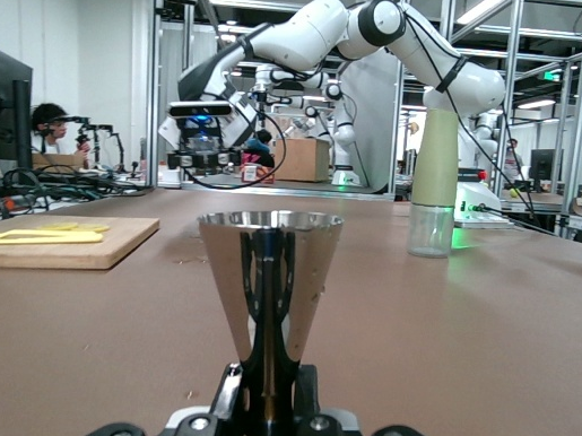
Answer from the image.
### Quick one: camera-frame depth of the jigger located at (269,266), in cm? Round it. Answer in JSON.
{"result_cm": 12}

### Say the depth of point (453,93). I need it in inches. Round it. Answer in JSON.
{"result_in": 39}

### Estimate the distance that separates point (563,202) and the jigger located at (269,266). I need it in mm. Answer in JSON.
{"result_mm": 2117}

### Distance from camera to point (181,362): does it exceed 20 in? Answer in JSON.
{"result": false}

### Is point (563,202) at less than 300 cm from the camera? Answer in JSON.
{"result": true}

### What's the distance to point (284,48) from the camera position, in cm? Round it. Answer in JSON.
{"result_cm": 87}

